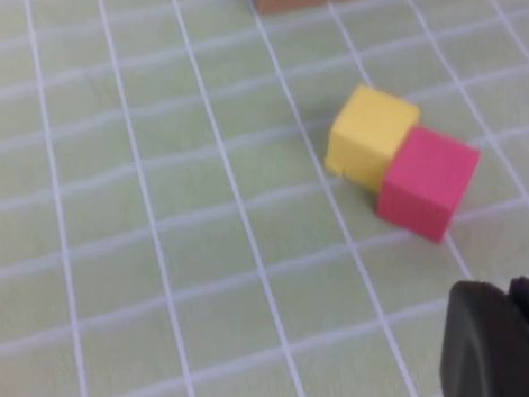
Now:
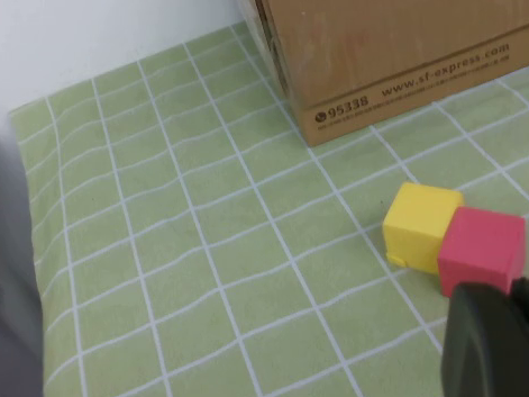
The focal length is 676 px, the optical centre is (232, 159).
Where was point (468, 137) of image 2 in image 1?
[432, 39]
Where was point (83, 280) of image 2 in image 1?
out of view
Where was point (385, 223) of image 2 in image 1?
[334, 129]
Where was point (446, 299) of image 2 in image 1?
[380, 221]
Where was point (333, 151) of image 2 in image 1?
[283, 24]
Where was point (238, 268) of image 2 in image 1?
[161, 143]
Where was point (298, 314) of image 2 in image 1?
[220, 208]
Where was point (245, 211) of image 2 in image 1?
[176, 78]
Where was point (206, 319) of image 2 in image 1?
[117, 197]
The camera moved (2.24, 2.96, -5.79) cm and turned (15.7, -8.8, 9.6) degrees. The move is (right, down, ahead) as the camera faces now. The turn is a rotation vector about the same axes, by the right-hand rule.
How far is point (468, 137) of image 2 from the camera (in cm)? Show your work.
Match in image 1: (432, 39)
Lens distortion: small
Corrected for the turn = (432, 39) rotated by (-15.7, 8.8, -9.6) degrees = (538, 182)
Disparity in x = 538 - 468 = 70 px
Pixels from centre = 538 - 232 = 306 px
Depth = (focal length · move right - pixels from centre · move ahead) / disparity = (676 · 2.24 - 306 · (-5.79)) / 70 = (1514.24 - (-1771.74)) / 70 = 3285.98 / 70 = 46.9 cm
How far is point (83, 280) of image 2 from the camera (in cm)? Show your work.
Match in image 1: out of view, so can't triangulate
Estimated depth ≈ 47.9 cm
